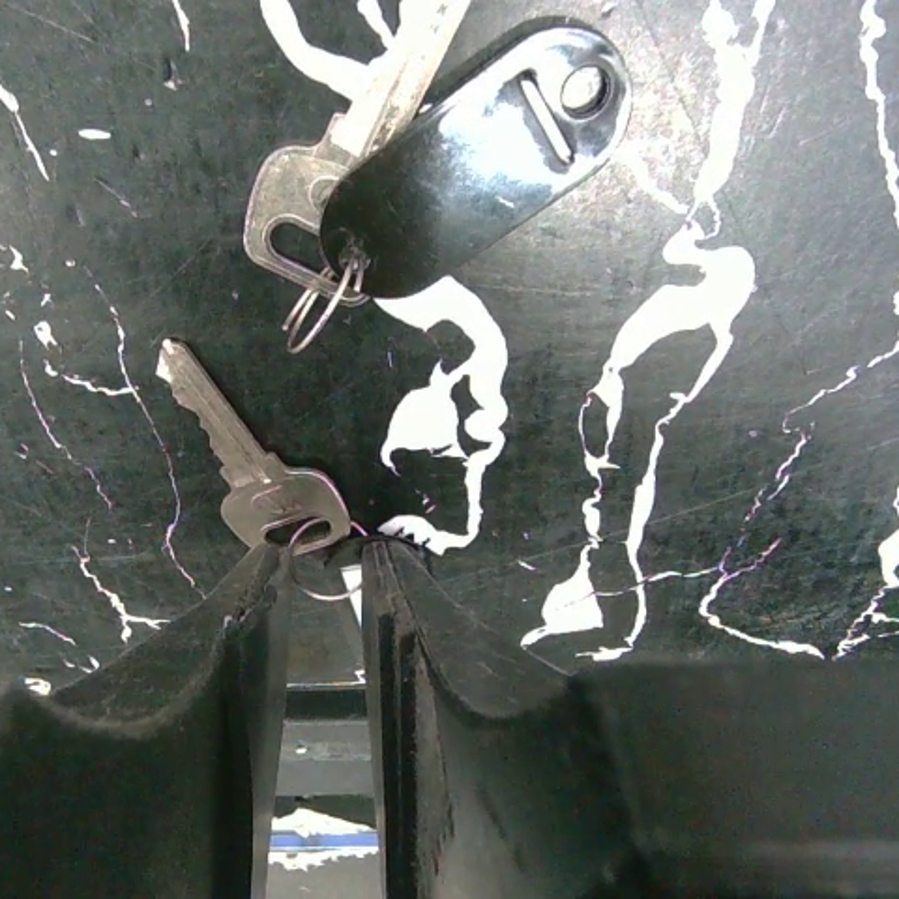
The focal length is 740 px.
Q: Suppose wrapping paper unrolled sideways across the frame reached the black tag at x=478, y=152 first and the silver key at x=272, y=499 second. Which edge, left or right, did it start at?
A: Right
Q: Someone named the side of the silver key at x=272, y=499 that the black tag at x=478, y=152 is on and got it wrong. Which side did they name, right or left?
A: Left
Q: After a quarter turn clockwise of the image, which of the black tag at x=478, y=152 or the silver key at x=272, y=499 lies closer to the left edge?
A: The silver key
